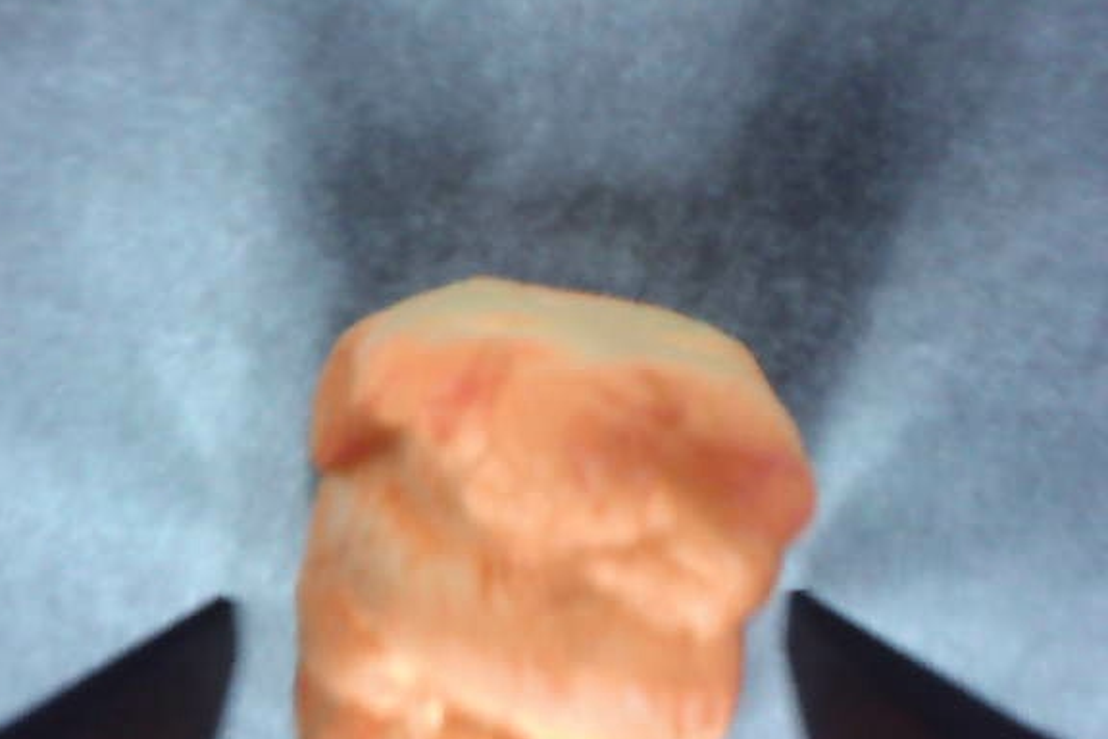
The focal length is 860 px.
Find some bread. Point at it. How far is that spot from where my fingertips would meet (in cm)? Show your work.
Where the fingertips would meet: at (515, 621), depth ≈ 12.3 cm
Bread: at (551, 591), depth ≈ 8.6 cm
Ahead = object depth - fingertip depth = 8.6 - 12.3 = -3.7 cm
Right of the fingertips ≈ 0.3 cm
Down from the fingertips ≈ -1.2 cm
Straight-line distance = √(ahead² + right² + down²) = √((-3.7)² + 0.3² + (-1.2)²) = 3.9 cm
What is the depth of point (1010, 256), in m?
0.111
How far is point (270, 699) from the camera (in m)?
0.159
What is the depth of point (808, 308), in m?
0.117
